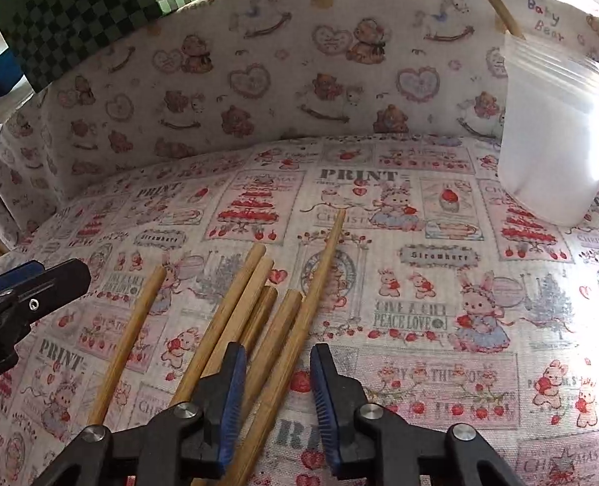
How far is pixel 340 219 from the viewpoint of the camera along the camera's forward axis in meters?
0.17

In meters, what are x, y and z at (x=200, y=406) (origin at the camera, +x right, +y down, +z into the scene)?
(-0.028, 0.046, 0.075)

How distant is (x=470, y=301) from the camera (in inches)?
5.11

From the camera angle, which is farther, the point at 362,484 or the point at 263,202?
the point at 263,202

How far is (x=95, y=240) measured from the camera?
0.23m

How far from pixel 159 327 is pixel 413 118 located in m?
0.24

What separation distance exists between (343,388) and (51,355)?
0.20 m

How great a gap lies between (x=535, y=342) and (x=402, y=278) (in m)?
0.07

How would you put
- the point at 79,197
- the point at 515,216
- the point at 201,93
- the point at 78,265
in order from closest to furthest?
the point at 78,265 → the point at 515,216 → the point at 201,93 → the point at 79,197

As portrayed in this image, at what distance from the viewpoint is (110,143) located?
0.28 metres

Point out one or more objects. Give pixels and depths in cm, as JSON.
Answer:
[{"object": "longest stick", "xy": [307, 306], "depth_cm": 13.5}]

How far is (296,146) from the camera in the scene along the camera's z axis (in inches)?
9.75

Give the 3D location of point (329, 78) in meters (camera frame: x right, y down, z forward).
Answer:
(0.025, -0.127, 0.214)

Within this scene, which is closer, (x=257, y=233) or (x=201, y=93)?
(x=257, y=233)

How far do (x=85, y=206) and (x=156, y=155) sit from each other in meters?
0.10

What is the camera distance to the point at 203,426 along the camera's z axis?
0.225ft

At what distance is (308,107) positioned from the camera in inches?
9.32

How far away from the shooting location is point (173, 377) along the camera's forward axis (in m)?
0.13
